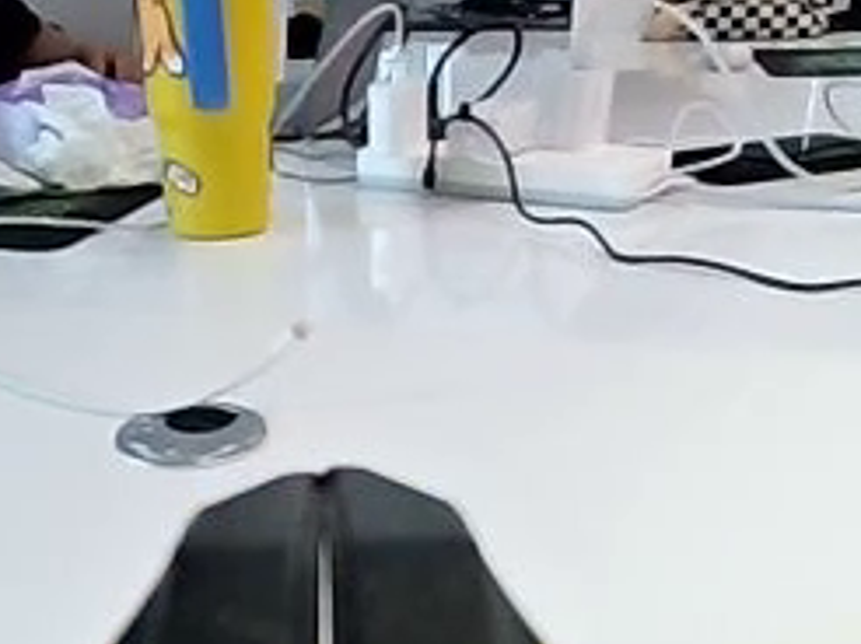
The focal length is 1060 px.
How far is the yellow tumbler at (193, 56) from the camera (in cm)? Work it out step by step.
Real span: about 7.8 cm
Endpoints: (144, 60), (273, 51)
Span in pixels = sqrt((273 - 144)^2 + (60 - 51)^2) = 129 px
Depth = focal length * real span / span in pixels = 1060 * 7.8 / 129 = 64.1 cm
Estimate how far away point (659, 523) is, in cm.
32.9
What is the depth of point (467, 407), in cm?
41.5
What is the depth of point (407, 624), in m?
0.073
